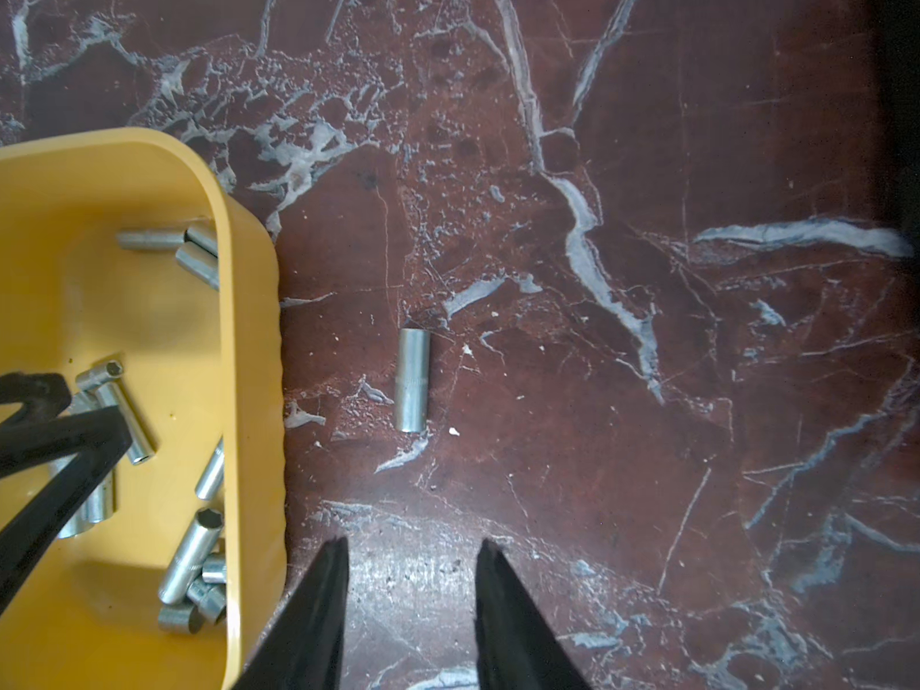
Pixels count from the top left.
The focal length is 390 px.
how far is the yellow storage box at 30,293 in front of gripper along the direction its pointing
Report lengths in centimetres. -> About 14.4 cm.
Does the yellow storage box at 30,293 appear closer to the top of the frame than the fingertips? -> Yes.
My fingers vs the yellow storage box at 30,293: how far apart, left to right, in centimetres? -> Left 21.6 cm.
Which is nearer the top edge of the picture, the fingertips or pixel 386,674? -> The fingertips.
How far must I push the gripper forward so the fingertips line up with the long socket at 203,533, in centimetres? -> About 7.8 cm.
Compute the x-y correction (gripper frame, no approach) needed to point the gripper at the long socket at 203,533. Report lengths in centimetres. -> Left 10.9 cm and down 9.0 cm.
